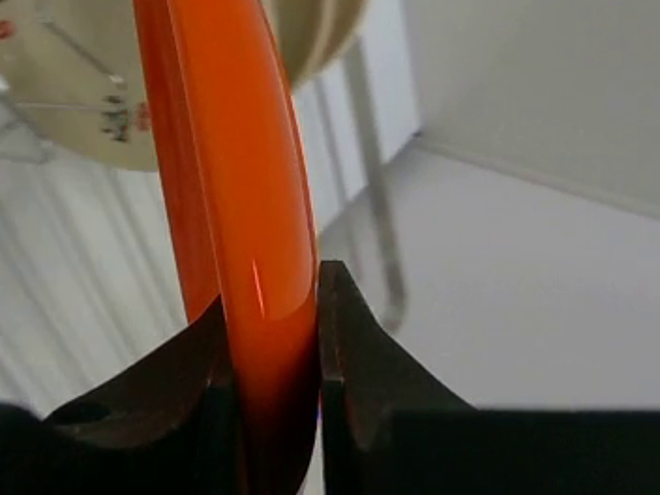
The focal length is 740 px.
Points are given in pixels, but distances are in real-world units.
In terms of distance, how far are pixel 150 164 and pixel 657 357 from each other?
0.375 metres

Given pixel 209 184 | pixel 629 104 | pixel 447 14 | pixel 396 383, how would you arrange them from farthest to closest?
pixel 447 14, pixel 629 104, pixel 209 184, pixel 396 383

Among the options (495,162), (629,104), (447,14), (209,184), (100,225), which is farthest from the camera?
(495,162)

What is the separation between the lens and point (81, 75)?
294mm

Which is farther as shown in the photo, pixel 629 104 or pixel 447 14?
pixel 447 14

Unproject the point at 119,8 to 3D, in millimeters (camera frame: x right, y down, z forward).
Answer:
(-80, -90, 270)

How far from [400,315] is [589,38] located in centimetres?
24.7

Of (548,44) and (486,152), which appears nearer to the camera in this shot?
(548,44)

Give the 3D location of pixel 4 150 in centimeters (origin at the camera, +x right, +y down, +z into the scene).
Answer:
(-15.0, -4.4, 33.3)

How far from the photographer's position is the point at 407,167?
2.244 ft

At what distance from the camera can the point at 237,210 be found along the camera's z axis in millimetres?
106

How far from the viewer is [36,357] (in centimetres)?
38.8

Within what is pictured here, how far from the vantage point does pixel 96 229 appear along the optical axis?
1.284ft

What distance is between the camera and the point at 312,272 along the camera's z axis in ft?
0.366

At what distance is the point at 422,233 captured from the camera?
62.6 cm

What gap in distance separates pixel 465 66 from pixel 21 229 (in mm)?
385

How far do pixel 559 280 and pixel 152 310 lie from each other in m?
0.306

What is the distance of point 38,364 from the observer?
0.390 m

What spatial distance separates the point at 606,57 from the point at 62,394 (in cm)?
41.8

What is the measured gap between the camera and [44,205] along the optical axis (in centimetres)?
36.0

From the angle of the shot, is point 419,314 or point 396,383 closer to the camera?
point 396,383

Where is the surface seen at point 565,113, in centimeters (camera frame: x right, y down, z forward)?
(18.4, -10.5, 57.0)

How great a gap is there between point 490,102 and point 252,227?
1.763ft
